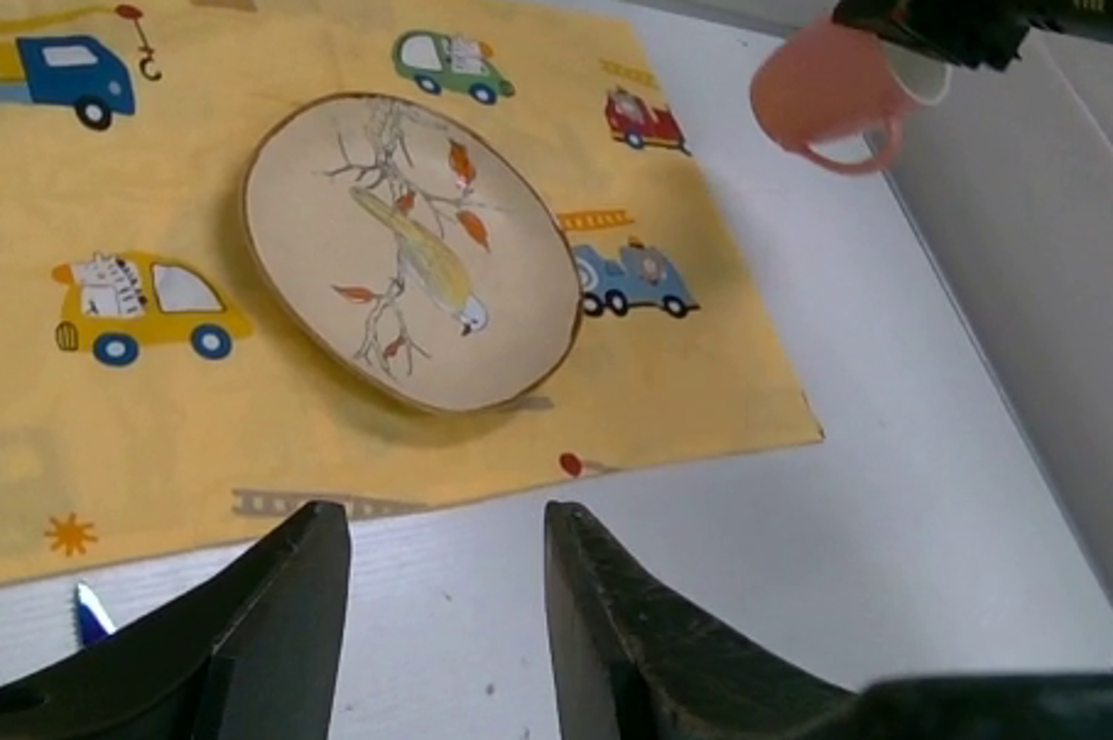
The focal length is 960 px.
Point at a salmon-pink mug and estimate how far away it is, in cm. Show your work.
Pixel: (832, 82)
Endpoints: (764, 66), (900, 122)
Apparent span = sqrt((900 - 764)**2 + (122 - 66)**2) = 147 px
Actual span ~ 9.2 cm
Depth = focal length * actual span / apparent span = 960 * 9.2 / 147 = 60.1 cm
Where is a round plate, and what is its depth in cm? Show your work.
Pixel: (408, 246)
Endpoints: (281, 122), (540, 380)
Apparent span = sqrt((540 - 281)**2 + (380 - 122)**2) = 366 px
Actual span ~ 19.4 cm
Depth = focal length * actual span / apparent span = 960 * 19.4 / 366 = 50.9 cm
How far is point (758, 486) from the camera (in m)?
0.60
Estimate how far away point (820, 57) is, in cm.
57.4
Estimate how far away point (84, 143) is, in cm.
45.6
